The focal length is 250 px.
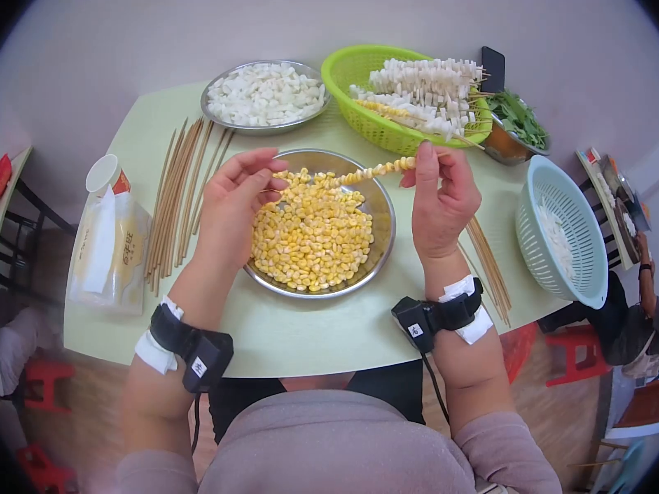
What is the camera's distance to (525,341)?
3.016ft

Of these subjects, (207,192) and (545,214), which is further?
(545,214)

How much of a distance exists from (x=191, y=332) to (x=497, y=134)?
0.62m

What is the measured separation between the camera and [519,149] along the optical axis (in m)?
0.42

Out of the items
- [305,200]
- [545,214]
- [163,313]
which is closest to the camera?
[163,313]

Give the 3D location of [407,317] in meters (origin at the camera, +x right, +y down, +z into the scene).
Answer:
(0.086, 0.078, 0.264)

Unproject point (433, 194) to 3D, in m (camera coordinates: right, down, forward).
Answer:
(0.090, -0.046, 0.205)

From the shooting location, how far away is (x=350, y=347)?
0.29m

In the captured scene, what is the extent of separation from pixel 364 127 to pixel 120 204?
365 mm

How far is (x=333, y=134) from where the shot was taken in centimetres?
41.5

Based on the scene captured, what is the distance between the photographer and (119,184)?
27.6cm

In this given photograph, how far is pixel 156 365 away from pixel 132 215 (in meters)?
0.19

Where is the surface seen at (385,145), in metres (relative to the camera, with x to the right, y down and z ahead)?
(0.090, -0.164, 0.380)

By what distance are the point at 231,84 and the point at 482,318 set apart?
0.57 metres

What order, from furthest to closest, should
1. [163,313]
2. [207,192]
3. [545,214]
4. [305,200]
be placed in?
1. [545,214]
2. [305,200]
3. [207,192]
4. [163,313]

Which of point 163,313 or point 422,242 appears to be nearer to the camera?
point 163,313

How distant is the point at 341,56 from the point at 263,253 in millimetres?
388

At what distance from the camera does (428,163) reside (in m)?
0.19

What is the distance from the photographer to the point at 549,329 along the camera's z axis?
108.8cm

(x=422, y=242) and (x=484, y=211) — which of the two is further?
(x=484, y=211)

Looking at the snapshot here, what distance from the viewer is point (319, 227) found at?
0.33 meters

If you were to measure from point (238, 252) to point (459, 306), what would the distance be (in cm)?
23.7

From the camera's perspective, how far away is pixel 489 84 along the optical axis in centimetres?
42.1
